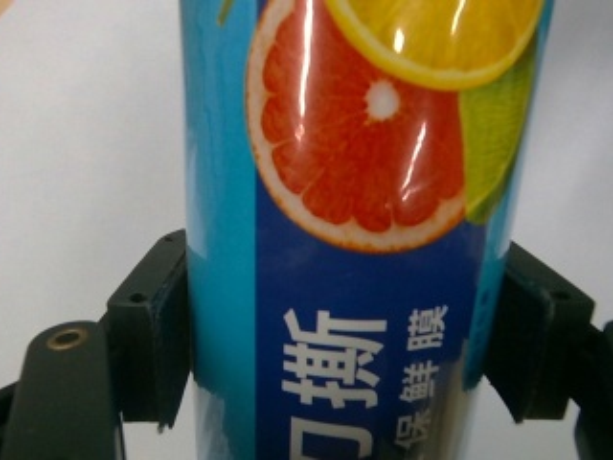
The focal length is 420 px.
The estimated depth of the box at pixel 359,221 from the camera is 5.7 centimetres.
Point 326,330 lies at a distance from the box at pixel 359,221 of about 1.7 centimetres.
The z-distance from the camera to point 68,144 is 24.3 centimetres.
